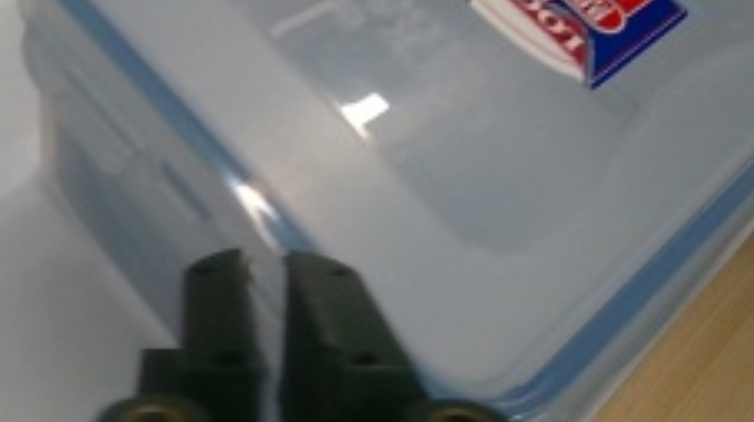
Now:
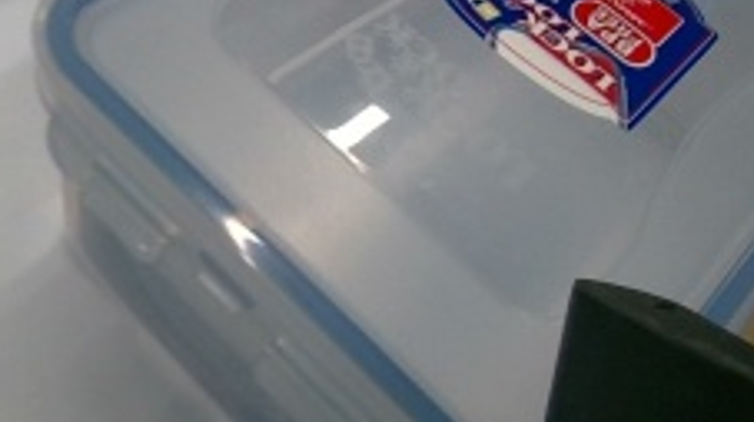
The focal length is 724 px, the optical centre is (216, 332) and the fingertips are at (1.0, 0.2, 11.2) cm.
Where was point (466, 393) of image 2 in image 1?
[421, 318]
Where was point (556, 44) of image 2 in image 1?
[529, 3]
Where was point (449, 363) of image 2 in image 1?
[404, 289]
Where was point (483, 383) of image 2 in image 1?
[443, 313]
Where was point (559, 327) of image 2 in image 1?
[515, 267]
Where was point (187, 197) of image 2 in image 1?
[156, 110]
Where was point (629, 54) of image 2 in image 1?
[599, 20]
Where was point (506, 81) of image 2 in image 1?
[478, 35]
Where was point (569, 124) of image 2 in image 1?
[536, 80]
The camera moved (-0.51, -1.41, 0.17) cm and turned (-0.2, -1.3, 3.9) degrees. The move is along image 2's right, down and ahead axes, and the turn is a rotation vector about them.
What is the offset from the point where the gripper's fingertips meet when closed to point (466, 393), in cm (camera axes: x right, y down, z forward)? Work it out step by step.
Match in image 1: (421, 318)
Lens distortion: small
Without the rotation = (421, 318) rotated by (0.2, 1.3, -3.9) degrees = (437, 301)
Parallax in y = 301 - 393 = -92 px
Pixels from centre = 301 - 332 = -31 px
Depth = (focal length * move down - pixels from centre * move ahead) / parallax = (724 * (-1.41) - (-31) * 0.17) / (-92) = (-1020.84 - (-5.27)) / (-92) = -1015.57 / (-92) = 11.0 cm
Right of the camera = (x - centre x) * depth / focal length = (466 - 216) * 11.0 / 724 = 3.8 cm
Down from the camera = (y - centre y) * depth / focal length = (393 - 332) * 11.0 / 724 = 0.9 cm
From the fingertips = (right, down, depth) - fingertips = (3.8, 0.9, 11.0) - (1.0, 0.2, 11.2) = (2.8, 0.7, -0.2) cm
Between the fingers? maybe
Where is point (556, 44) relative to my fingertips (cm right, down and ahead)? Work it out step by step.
Match in image 1: (529, 3)
Lens distortion: small
Without the rotation = (529, 3) rotated by (0.2, 1.3, -3.9) degrees = (526, -25)
Parallax in y = -25 - 44 = -69 px
Pixels from centre = -25 - 332 = -357 px
Depth = (focal length * move down - pixels from centre * move ahead) / parallax = (724 * (-1.41) - (-357) * 0.17) / (-69) = (-1020.84 - (-60.69)) / (-69) = -960.15 / (-69) = 13.9 cm
Right of the camera = (x - centre x) * depth / focal length = (556 - 216) * 13.9 / 724 = 6.5 cm
Down from the camera = (y - centre y) * depth / focal length = (44 - 332) * 13.9 / 724 = -5.5 cm
From the fingertips = (right, down, depth) - fingertips = (6.5, -5.5, 13.9) - (1.0, 0.2, 11.2) = (5.5, -5.7, 2.7) cm
Between the fingers? no
